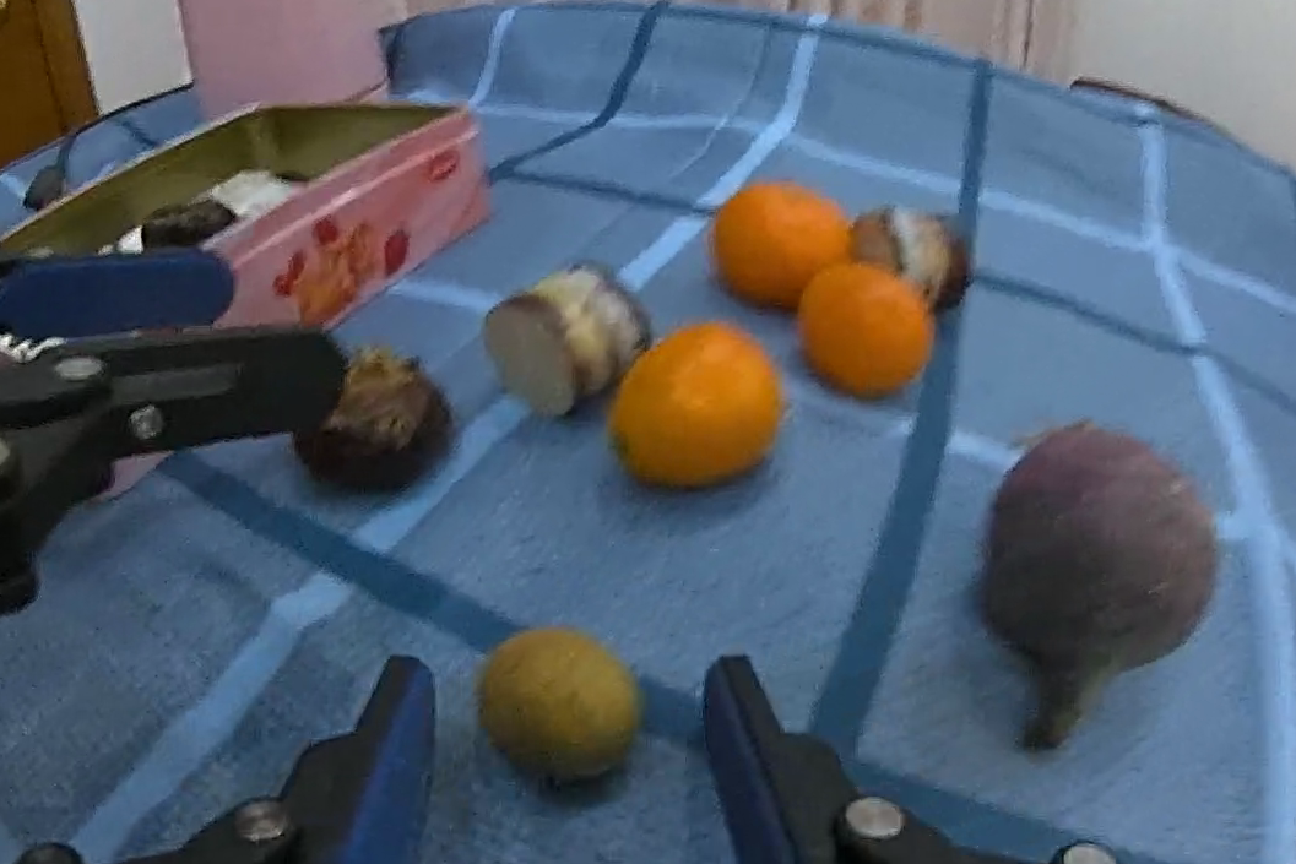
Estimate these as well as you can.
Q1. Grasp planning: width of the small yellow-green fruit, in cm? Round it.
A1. about 3 cm

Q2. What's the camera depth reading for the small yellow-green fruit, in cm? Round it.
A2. about 11 cm

